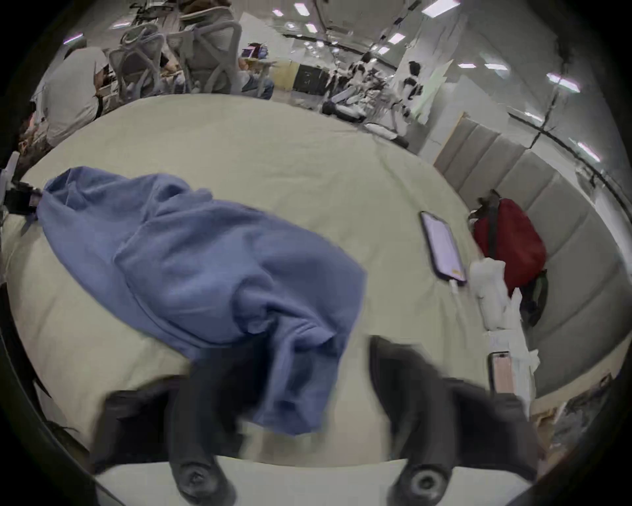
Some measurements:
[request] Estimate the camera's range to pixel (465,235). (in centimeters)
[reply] approx. 37.1 cm
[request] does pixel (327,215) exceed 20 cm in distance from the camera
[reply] yep
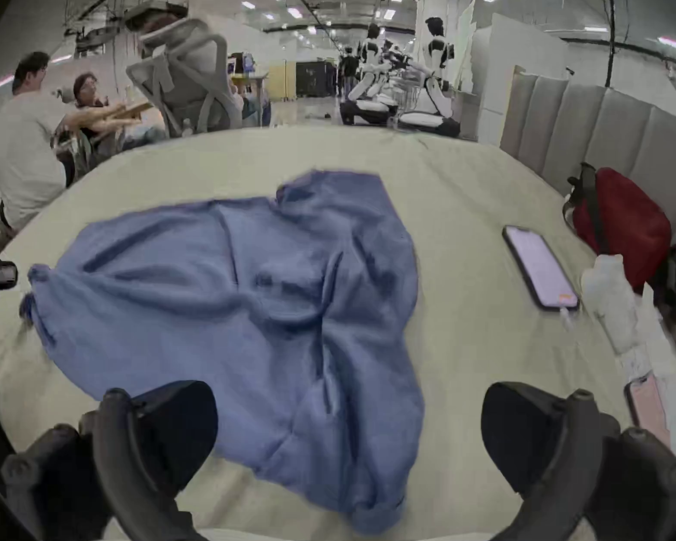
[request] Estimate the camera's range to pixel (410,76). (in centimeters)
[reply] approx. 249.6 cm
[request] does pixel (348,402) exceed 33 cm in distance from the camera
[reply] nope
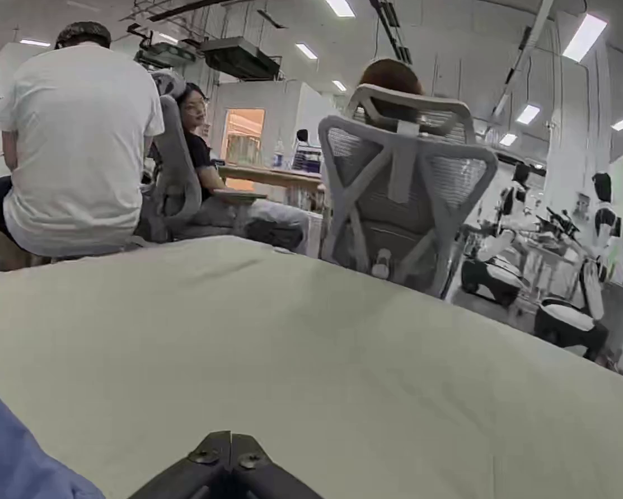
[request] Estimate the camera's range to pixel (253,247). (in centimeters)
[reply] approx. 99.4 cm
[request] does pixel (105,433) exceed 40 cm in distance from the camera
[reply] nope
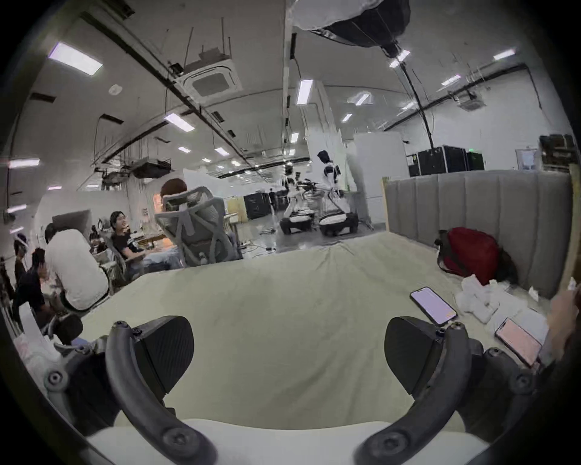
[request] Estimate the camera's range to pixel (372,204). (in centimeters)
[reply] approx. 288.0 cm
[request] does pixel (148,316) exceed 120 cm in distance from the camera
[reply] nope
